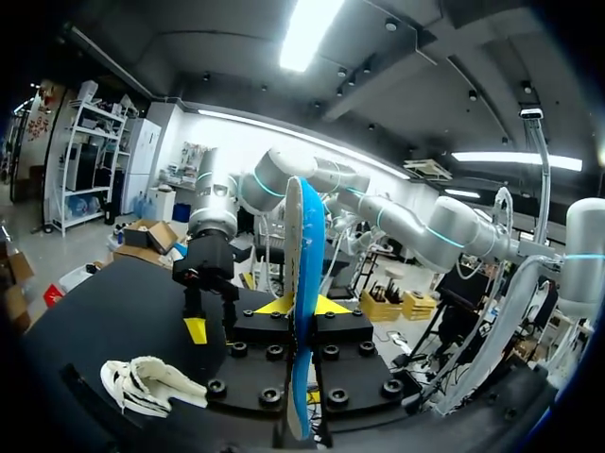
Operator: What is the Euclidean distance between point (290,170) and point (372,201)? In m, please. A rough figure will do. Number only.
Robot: 0.3
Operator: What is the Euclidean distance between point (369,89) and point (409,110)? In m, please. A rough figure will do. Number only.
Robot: 1.3
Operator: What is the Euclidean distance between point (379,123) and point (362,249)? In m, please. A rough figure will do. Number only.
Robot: 3.6
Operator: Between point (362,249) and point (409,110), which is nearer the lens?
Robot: point (362,249)
